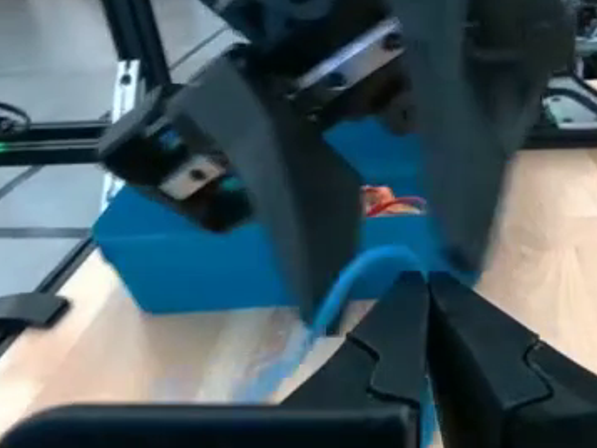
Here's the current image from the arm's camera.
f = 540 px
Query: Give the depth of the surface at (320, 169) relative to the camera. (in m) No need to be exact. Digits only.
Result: 0.15
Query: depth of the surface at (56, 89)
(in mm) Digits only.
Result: 3347
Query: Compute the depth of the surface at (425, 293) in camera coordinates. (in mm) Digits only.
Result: 92
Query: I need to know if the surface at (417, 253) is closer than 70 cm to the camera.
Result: yep
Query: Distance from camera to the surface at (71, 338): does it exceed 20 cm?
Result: yep
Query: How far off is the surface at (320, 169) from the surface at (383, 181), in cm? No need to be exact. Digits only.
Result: 31
